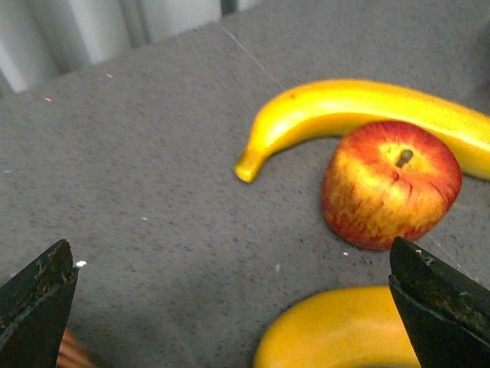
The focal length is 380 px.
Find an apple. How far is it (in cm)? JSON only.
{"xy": [393, 178], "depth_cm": 19.5}
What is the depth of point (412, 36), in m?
0.368
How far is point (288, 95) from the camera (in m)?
0.285
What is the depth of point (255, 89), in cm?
34.6
